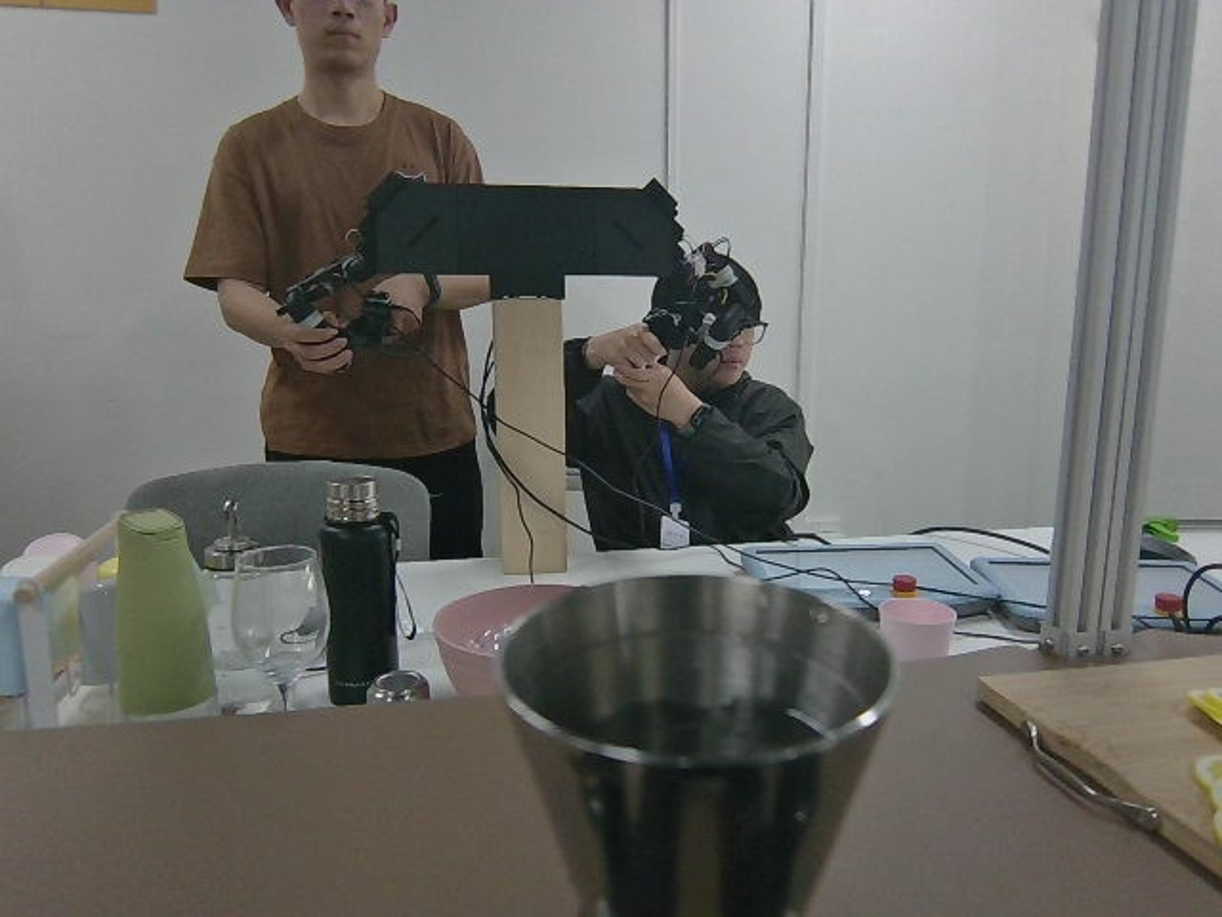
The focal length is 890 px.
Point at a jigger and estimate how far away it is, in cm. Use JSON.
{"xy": [697, 715], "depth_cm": 15.7}
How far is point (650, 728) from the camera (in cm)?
15.6
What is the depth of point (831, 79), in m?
2.595
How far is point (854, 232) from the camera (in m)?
2.702
